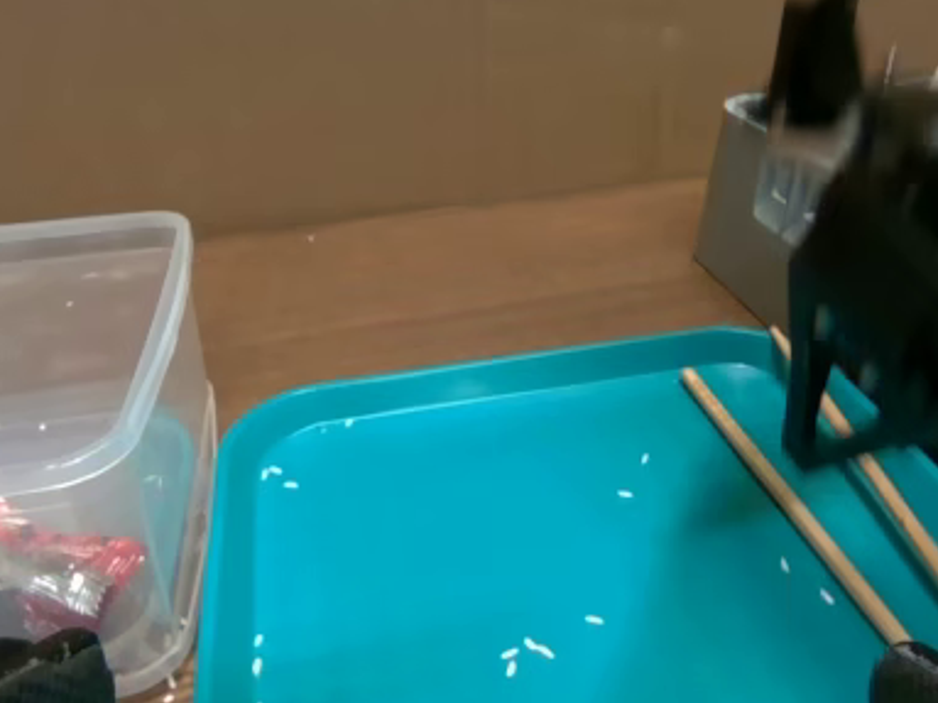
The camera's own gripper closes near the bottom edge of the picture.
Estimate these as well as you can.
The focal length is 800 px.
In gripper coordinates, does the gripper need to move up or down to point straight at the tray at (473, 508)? down
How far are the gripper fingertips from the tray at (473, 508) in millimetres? 247 mm
